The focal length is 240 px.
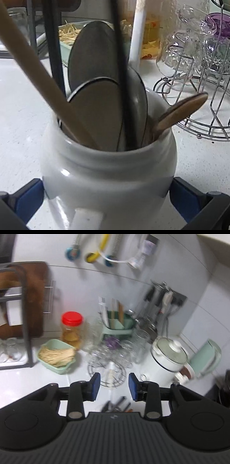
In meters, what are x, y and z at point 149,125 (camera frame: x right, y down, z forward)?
(0.016, 0.005, 0.111)

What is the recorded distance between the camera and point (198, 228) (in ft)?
0.206

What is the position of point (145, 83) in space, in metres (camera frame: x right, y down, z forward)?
(0.053, -0.055, 0.404)

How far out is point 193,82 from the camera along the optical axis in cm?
39.6

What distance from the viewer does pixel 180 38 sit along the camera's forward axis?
1.113 ft

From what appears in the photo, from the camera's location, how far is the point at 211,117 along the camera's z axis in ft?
1.115

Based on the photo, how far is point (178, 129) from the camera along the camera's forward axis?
314mm

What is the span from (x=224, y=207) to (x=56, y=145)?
0.074 metres

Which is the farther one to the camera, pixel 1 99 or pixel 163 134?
pixel 1 99

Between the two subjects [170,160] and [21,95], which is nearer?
[170,160]

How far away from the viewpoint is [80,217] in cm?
10.1

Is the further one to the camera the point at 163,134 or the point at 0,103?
the point at 0,103

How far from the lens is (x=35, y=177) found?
235 mm

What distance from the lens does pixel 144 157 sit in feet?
0.327

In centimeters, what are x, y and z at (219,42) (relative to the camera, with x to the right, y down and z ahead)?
(15.5, -10.8, 31.8)

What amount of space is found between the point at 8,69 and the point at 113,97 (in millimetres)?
380

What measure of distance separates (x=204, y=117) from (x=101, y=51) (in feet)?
0.888

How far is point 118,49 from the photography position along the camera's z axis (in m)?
0.108

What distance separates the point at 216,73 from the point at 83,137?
331mm

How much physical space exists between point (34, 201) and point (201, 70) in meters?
0.333
